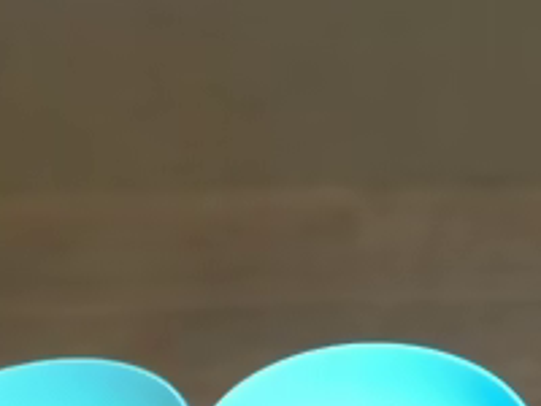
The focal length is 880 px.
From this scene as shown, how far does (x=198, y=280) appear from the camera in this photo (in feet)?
1.68

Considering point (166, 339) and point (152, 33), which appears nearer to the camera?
point (166, 339)

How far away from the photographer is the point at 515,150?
0.58 m

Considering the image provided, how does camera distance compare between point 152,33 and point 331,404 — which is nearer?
point 331,404

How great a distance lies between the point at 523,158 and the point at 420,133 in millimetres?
71

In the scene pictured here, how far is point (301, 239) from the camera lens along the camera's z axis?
1.798ft

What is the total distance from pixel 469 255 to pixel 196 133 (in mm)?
210

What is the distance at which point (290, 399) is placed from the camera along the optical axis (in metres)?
0.34

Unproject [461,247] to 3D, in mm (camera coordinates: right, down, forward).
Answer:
(114, 27, 516)

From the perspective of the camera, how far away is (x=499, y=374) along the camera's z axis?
398 mm

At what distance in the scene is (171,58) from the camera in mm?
592

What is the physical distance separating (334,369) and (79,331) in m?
0.18

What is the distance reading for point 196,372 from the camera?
427 mm

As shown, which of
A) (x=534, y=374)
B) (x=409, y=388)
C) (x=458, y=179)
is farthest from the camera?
(x=458, y=179)

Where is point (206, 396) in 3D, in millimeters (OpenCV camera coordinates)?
(-29, 90, 407)

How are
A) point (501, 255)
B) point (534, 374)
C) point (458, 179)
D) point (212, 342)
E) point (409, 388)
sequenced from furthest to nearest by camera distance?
point (458, 179), point (501, 255), point (212, 342), point (534, 374), point (409, 388)

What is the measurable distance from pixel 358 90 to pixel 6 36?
0.23 meters

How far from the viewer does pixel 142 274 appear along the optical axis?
52.7 centimetres

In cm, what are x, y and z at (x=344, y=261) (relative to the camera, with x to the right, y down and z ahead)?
(4.4, 3.5, 51.6)

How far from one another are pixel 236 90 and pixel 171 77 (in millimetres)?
43

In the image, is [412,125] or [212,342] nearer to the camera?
[212,342]

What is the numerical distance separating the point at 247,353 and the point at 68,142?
256 mm

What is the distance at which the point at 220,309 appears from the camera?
477mm
